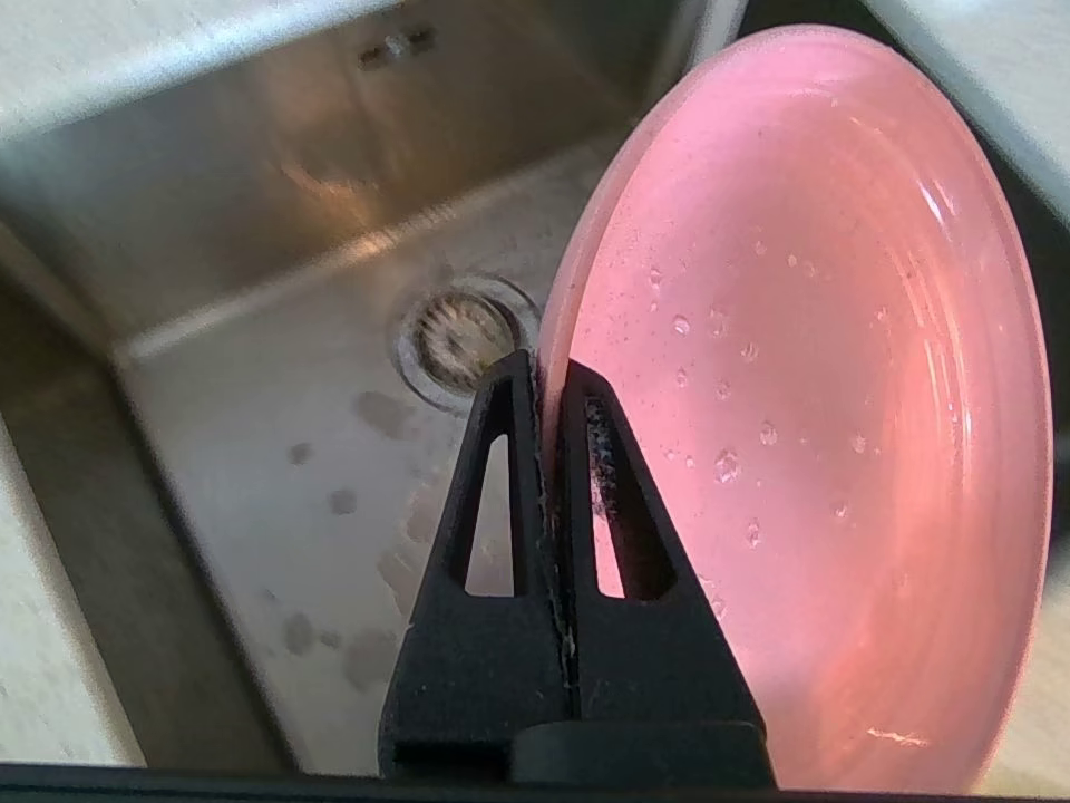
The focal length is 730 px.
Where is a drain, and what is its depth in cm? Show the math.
Location: (470, 321)
Edges: (410, 386), (514, 286)
Apparent size = sqrt((514 - 410)**2 + (386 - 286)**2) = 144 px
Real size ~ 11.8 cm
Distance = focal length * real size / apparent size = 730 * 11.8 / 144 = 59.8 cm
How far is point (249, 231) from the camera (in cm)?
48.6
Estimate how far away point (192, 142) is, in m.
0.398
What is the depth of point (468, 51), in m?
0.445
